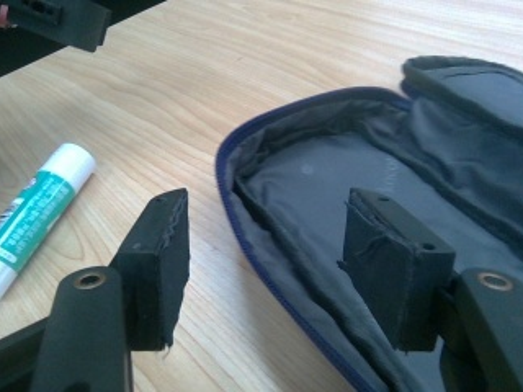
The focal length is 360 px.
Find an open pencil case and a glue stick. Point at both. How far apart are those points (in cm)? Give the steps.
Open pencil case: pixel (334, 162), depth ≈ 20.7 cm
Glue stick: pixel (23, 221), depth ≈ 18.7 cm
Gap in the image plane ≈ 17.2 cm
Depth gap = 20.7 − 18.7 = 2.0 cm
Total distance = √(gap in the image plane² + depth gap²) = √(17.2² + 2.0²) = 17.3 cm
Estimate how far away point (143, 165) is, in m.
0.239
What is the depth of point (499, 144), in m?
0.178
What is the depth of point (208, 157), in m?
0.237
